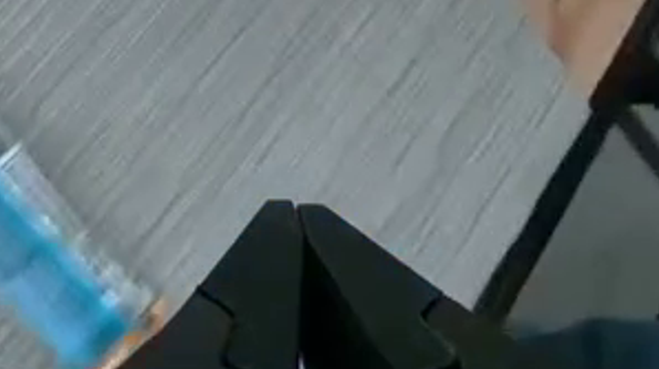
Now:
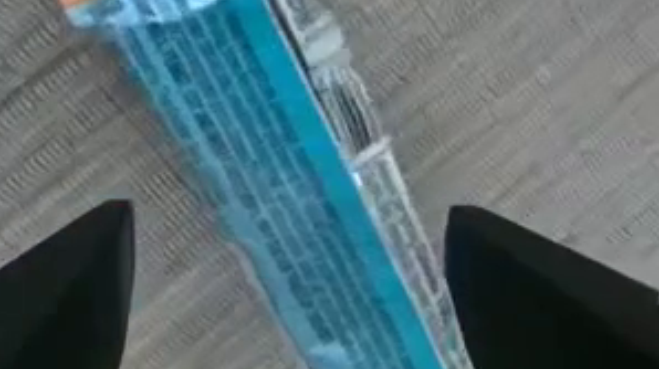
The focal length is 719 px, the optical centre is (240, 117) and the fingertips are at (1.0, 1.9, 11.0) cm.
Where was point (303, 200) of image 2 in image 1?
out of view
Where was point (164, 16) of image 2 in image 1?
out of view
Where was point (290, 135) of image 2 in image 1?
out of view
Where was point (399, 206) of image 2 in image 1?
[39, 184]
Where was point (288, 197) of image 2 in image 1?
out of view
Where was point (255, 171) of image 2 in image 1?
out of view
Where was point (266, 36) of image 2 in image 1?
out of view
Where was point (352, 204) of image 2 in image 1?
[4, 188]
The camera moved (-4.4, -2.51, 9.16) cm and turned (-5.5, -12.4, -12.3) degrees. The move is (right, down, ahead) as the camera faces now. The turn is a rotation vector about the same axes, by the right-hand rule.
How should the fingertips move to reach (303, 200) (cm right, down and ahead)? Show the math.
Same point in image 1: out of view, so can't triangulate
Estimated depth ≈ 12.4 cm
Right of the camera = (x - centre x) · depth / focal length = (303 - 240) · 12.4 / 719 = 1.1 cm
Down from the camera = (y - centre y) · depth / focal length = (200 - 117) · 12.4 / 719 = 1.4 cm
From the fingertips = (right, down, depth) - fingertips = (1.1, 1.4, 12.4) - (1.0, 1.9, 11.0) = (0.1, -0.5, 1.4) cm
Would the fingertips close on that exact spot? no
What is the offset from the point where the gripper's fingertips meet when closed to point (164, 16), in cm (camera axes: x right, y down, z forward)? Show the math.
Same point in image 1: out of view, so can't triangulate
Estimated depth ≈ 11.2 cm
Right of the camera = (x - centre x) · depth / focal length = (164 - 240) · 11.2 / 719 = -1.2 cm
Down from the camera = (y - centre y) · depth / focal length = (16 - 117) · 11.2 / 719 = -1.6 cm
From the fingertips = (right, down, depth) - fingertips = (-1.2, -1.6, 11.2) - (1.0, 1.9, 11.0) = (-2.2, -3.5, 0.2) cm
Would the fingertips close on that exact spot? no
